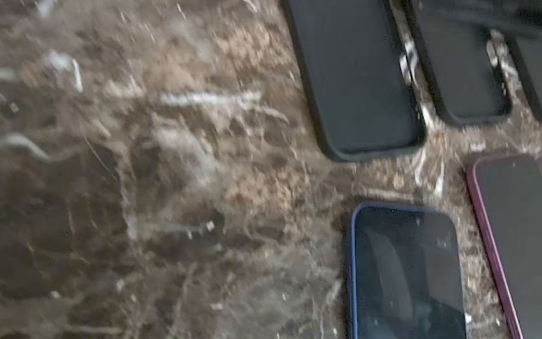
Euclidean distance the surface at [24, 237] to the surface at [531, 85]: 0.335 m
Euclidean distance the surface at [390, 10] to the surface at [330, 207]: 0.140 m
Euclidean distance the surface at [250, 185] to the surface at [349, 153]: 0.060 m
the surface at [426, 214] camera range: 0.229 m
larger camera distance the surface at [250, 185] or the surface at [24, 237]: the surface at [250, 185]
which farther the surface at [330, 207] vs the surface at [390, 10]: the surface at [390, 10]
